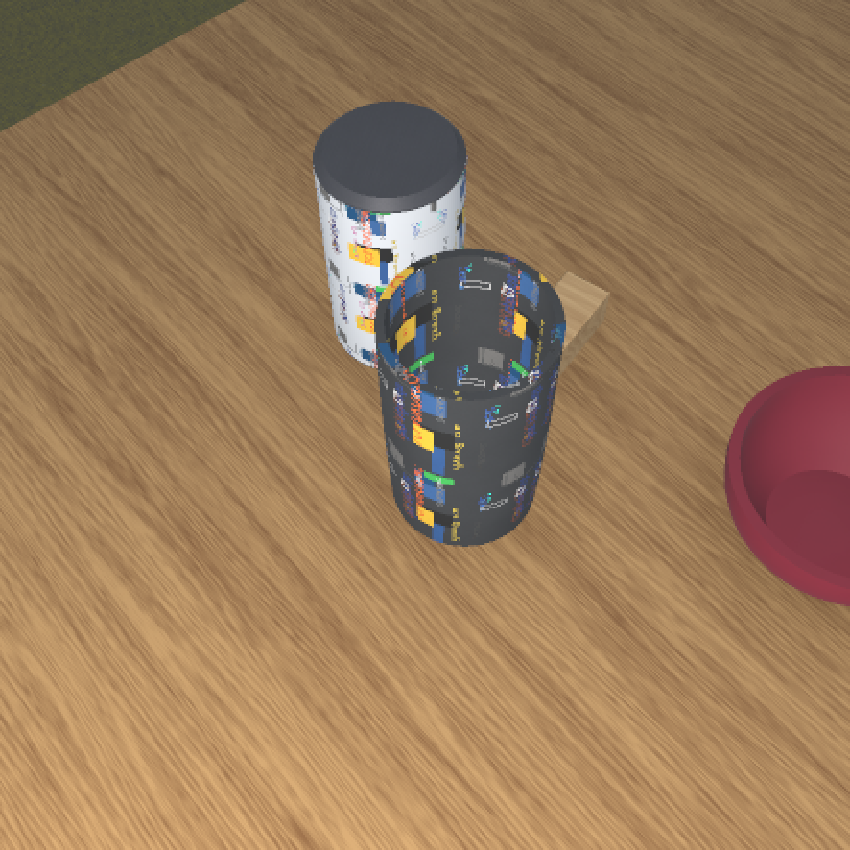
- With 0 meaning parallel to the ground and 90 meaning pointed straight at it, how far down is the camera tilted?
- 58 degrees
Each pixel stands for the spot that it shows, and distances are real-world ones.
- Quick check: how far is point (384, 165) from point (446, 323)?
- 7.1 centimetres
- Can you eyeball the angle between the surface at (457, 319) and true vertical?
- 0 degrees
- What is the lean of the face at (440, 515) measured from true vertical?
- 2 degrees
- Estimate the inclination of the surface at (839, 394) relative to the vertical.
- 11 degrees
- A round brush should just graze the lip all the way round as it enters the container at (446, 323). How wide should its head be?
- 6.5 centimetres
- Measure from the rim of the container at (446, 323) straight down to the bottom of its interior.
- 12.1 centimetres
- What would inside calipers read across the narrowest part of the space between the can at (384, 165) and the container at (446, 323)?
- 3.1 centimetres
